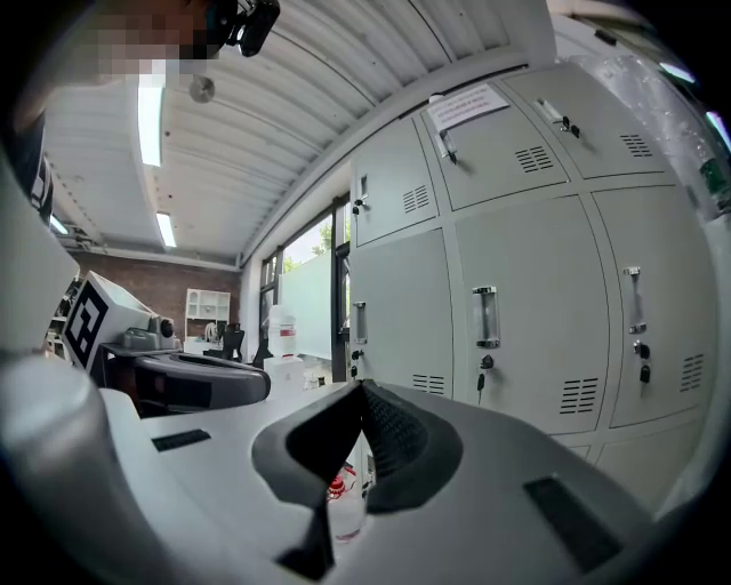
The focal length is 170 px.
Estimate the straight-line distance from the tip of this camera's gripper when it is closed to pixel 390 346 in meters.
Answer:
0.30

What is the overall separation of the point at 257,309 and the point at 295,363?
99.38 inches

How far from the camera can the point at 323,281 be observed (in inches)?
75.17

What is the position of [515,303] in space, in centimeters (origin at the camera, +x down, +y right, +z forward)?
(1.3, 26.0, 24.1)

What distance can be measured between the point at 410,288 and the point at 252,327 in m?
3.71

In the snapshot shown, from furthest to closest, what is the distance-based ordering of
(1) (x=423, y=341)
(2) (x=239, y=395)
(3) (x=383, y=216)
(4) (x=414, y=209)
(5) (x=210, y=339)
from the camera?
(5) (x=210, y=339) > (3) (x=383, y=216) > (4) (x=414, y=209) > (1) (x=423, y=341) > (2) (x=239, y=395)

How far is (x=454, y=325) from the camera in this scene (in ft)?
1.03

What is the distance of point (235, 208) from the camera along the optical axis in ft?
7.03

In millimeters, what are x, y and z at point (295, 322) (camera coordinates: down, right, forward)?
(243, -626, 1492)

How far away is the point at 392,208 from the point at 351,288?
0.822 ft

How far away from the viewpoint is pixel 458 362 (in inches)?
11.74

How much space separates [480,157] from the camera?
0.930 feet

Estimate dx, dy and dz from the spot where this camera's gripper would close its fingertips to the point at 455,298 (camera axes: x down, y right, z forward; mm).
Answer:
(-47, 186, 211)

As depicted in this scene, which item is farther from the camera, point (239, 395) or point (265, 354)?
point (265, 354)

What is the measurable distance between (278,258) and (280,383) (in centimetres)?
229.4

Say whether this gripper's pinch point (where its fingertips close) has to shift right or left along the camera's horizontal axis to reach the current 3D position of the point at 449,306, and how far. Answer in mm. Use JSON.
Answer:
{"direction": "right", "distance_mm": 176}

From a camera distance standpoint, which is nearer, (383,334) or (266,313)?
(383,334)

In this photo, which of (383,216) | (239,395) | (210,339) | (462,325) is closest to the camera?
(239,395)

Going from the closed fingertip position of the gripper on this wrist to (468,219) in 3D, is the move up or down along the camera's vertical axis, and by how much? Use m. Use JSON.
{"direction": "up", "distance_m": 0.209}

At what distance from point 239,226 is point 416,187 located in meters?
3.42

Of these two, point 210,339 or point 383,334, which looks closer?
point 383,334

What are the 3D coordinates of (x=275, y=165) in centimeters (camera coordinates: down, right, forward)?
(-149.9, -101.3, 156.9)

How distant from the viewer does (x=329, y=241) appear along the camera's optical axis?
6.421ft

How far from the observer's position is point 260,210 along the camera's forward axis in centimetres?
233.5

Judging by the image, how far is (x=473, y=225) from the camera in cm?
30.0

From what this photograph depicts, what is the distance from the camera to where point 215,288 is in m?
3.29

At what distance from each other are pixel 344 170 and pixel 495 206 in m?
1.63
